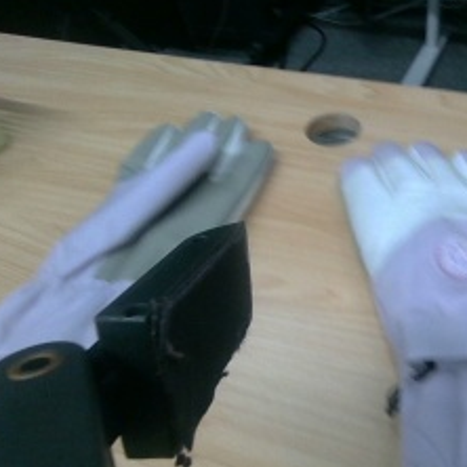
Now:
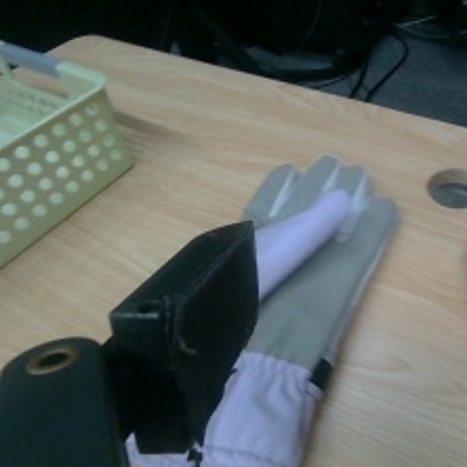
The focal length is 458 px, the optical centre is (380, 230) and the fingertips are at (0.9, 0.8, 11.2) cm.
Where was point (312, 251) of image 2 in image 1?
[181, 189]
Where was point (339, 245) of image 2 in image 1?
[213, 184]
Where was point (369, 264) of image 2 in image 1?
[242, 197]
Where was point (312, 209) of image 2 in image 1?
[178, 151]
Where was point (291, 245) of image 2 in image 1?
[157, 184]
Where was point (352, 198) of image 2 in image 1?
[225, 143]
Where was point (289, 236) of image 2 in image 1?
[155, 177]
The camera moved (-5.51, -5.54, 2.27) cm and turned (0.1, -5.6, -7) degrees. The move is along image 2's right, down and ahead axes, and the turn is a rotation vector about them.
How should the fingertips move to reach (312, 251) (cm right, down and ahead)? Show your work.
In image 1: (181, 189)
Lens distortion: small
Without the rotation = (181, 189) rotated by (-0.1, 5.6, 7) degrees = (238, 171)
Parallax in y = 171 − 251 = -80 px
Pixels from centre = 171 − 230 = -59 px
Depth = (focal length × move down − pixels from centre × move ahead) ÷ parallax = (458 × (-5.54) − (-59) × 2.27) ÷ (-80) = (-2537.32 − (-133.93)) ÷ (-80) = -2403.39 ÷ (-80) = 30.0 cm
Right of the camera = (x − centre x) × depth ÷ focal length = (312 − 380) × 30.0 ÷ 458 = -4.5 cm
Down from the camera = (y − centre y) × depth ÷ focal length = (251 − 230) × 30.0 ÷ 458 = 1.4 cm
From the fingertips = (right, down, depth) − fingertips = (-4.5, 1.4, 30.0) − (0.9, 0.8, 11.2) = (-5.4, 0.6, 18.8) cm
Would closing now pinch that exact spot? no
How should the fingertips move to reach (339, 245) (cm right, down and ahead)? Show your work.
In image 1: (213, 184)
Lens distortion: small
Without the rotation = (213, 184) rotated by (-0.1, 5.6, 7) degrees = (269, 169)
Parallax in y = 169 − 245 = -76 px
Pixels from centre = 169 − 230 = -61 px
Depth = (focal length × move down − pixels from centre × move ahead) ÷ parallax = (458 × (-5.54) − (-61) × 2.27) ÷ (-76) = (-2537.32 − (-138.47)) ÷ (-76) = -2398.85 ÷ (-76) = 31.6 cm
Right of the camera = (x − centre x) × depth ÷ focal length = (339 − 380) × 31.6 ÷ 458 = -2.8 cm
Down from the camera = (y − centre y) × depth ÷ focal length = (245 − 230) × 31.6 ÷ 458 = 1.0 cm
From the fingertips = (right, down, depth) − fingertips = (-2.8, 1.0, 31.6) − (0.9, 0.8, 11.2) = (-3.7, 0.2, 20.4) cm
Would closing now pinch that exact spot? no
